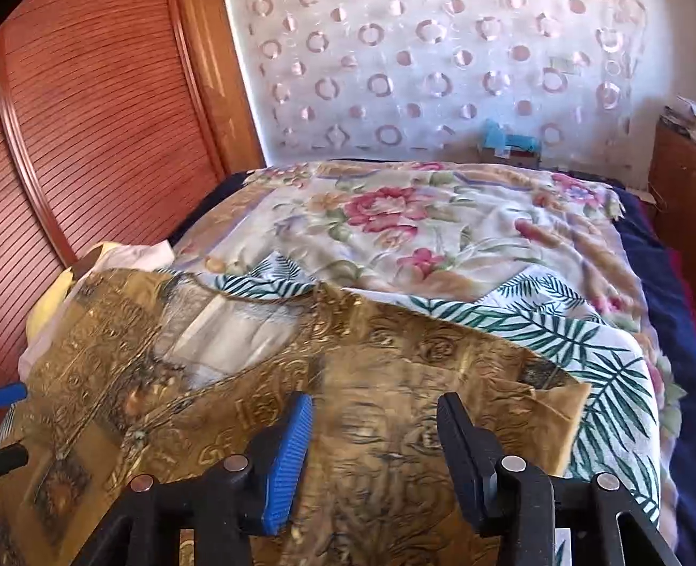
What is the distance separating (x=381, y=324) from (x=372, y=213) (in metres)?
0.773

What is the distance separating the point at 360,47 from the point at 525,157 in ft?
3.398

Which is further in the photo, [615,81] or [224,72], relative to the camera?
[224,72]

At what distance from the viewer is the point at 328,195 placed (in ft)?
3.645

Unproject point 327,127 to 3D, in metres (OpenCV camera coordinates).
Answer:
(-0.139, -0.951, 1.892)

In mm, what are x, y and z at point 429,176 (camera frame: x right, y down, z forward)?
(276, -375, 1100)

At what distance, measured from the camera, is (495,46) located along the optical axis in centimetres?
123.1

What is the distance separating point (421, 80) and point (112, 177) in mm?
1492

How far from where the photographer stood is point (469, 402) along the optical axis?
0.536 feet

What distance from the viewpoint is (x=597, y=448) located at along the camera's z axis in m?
0.126

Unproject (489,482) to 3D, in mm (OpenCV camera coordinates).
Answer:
(31, 45, 61)

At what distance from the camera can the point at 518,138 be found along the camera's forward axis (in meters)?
1.433

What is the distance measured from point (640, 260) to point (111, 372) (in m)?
1.065

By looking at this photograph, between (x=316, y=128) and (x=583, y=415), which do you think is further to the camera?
(x=316, y=128)

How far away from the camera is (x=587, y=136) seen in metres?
1.276

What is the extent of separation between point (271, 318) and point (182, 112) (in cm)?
107.7

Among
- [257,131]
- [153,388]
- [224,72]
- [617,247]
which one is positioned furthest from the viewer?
[257,131]

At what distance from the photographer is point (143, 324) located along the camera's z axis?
316 millimetres

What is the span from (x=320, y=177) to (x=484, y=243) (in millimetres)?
709

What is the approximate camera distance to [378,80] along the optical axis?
1.588 m

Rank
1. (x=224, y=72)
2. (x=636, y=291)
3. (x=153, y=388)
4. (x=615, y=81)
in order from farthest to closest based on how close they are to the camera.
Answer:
(x=224, y=72)
(x=615, y=81)
(x=636, y=291)
(x=153, y=388)

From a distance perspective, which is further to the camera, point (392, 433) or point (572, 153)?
point (572, 153)

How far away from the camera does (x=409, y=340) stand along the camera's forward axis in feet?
0.706
